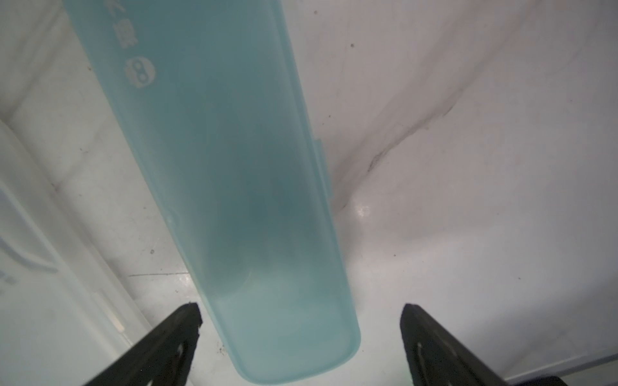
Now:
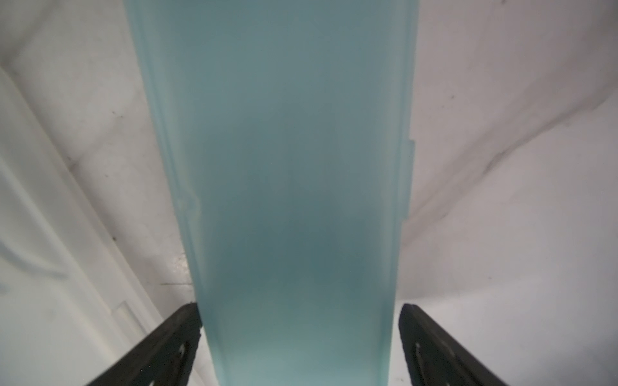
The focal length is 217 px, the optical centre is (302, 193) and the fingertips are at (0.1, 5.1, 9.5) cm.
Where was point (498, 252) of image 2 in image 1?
[395, 231]
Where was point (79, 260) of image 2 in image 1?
[66, 259]
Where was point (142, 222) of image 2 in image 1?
[110, 227]
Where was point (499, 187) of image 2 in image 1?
[383, 180]
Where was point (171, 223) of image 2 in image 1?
[130, 227]
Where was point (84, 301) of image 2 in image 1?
[72, 291]
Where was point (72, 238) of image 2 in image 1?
[60, 242]
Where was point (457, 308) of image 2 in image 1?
[375, 278]
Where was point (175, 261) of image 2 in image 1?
[138, 256]
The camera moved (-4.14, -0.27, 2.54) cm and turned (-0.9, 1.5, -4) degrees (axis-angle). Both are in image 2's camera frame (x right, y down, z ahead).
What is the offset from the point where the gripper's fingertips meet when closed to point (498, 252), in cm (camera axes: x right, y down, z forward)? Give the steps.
Same point in image 1: (395, 231)
Lens distortion: small
Without the rotation = (395, 231) rotated by (0.9, -1.5, 4) degrees = (385, 233)
Shift in x = 385 − 498 = -113 px
Pixels from centre = 385 − 302 = 83 px
Depth = (focal length × move right − pixels from centre × move ahead) ÷ shift = (217 × (-4.14) − 83 × 2.54) ÷ (-113) = (-898.38 − 210.82) ÷ (-113) = -1109.2 ÷ (-113) = 9.8 cm
Right of the camera ≈ 8.9 cm
Down from the camera ≈ 2.5 cm
Offset = (right, down, depth) − fingertips = (8.9, 2.5, 9.8) − (0.1, 5.1, 9.5) = (8.8, -2.6, 0.3) cm
Between the fingers? no
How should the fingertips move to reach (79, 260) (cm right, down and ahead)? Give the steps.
Same point in image 1: (66, 259)
Lens distortion: small
Without the rotation = (66, 259) rotated by (0.9, -1.5, 4) degrees = (50, 240)
Shift in x = 50 − 79 = -29 px
Pixels from centre = 50 − 302 = -252 px
Depth = (focal length × move right − pixels from centre × move ahead) ÷ shift = (217 × (-4.14) − (-252) × 2.54) ÷ (-29) = (-898.38 − (-640.08)) ÷ (-29) = -258.3 ÷ (-29) = 8.9 cm
Right of the camera ≈ -9.2 cm
Down from the camera ≈ 2.6 cm
Offset = (right, down, depth) − fingertips = (-9.2, 2.6, 8.9) − (0.1, 5.1, 9.5) = (-9.3, -2.5, -0.6) cm
Between the fingers? no
